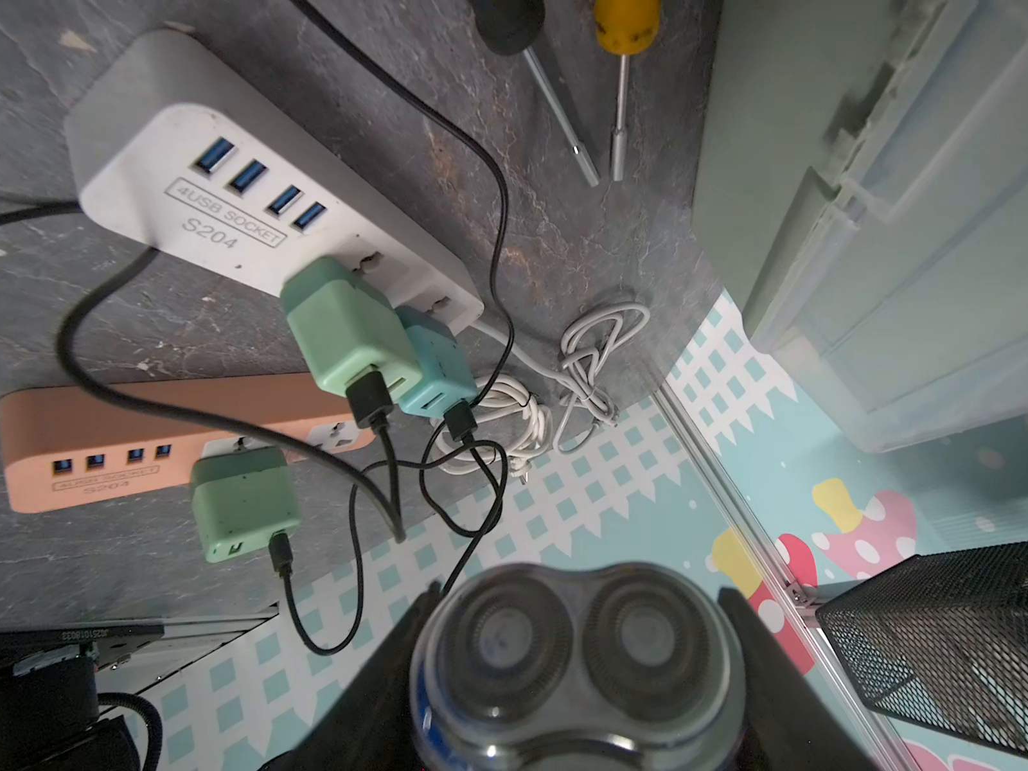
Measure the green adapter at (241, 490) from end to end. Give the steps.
True size ≈ 5.0 cm
Edges: (232, 453), (256, 549)
Apparent size = √((256 - 232)² + (549 - 453)²) = 99 px
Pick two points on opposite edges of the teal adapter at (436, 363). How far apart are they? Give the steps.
True size ≈ 4.9 cm
Edges: (436, 320), (438, 419)
Apparent size = √((438 - 436)² + (419 - 320)²) = 99 px
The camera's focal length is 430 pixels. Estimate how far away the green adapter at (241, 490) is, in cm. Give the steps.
Distance = focal length × true size / apparent size = 430 × 5.0 / 99 = 21.7 cm
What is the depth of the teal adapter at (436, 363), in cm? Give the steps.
Distance = focal length × true size / apparent size = 430 × 4.9 / 99 = 21.3 cm
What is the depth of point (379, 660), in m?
0.064
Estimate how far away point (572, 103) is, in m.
0.208
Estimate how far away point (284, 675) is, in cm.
62.7
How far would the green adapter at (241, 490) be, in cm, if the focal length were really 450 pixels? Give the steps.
Distance = focal length × true size / apparent size = 450 × 5.0 / 99 = 22.7 cm
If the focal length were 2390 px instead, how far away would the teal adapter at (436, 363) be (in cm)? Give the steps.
Distance = focal length × true size / apparent size = 2390 × 4.9 / 99 = 118.3 cm
